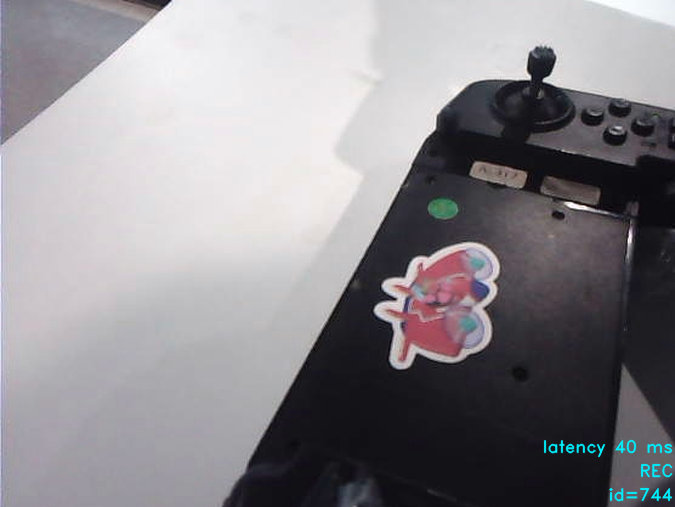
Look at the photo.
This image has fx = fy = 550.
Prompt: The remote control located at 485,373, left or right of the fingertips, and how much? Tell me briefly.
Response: About 3.2 centimeters right, I think.

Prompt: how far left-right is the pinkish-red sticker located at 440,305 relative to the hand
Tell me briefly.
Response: Close to 2.1 centimeters right.

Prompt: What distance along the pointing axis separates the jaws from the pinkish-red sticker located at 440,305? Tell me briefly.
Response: 7.1 centimeters forward.

